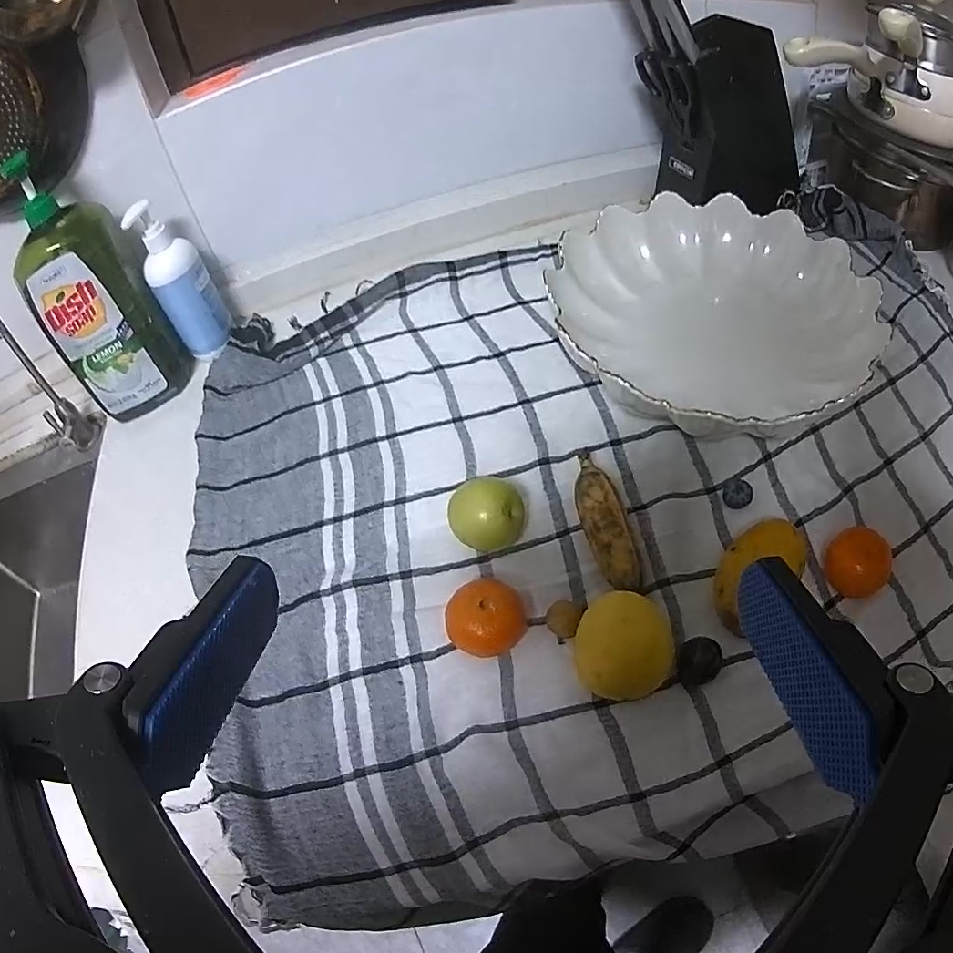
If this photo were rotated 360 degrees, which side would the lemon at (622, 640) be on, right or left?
Right
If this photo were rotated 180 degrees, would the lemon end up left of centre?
Yes
